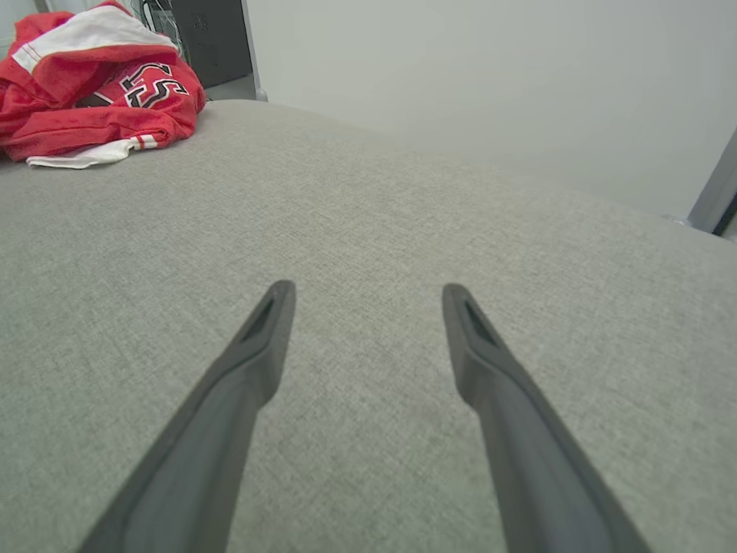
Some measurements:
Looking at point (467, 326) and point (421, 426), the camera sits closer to point (467, 326).
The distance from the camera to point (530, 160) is 578 millimetres.
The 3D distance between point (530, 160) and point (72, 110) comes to 574 millimetres.
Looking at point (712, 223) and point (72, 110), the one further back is point (712, 223).
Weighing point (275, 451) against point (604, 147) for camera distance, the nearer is point (275, 451).
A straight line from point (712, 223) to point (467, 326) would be 560 millimetres long.
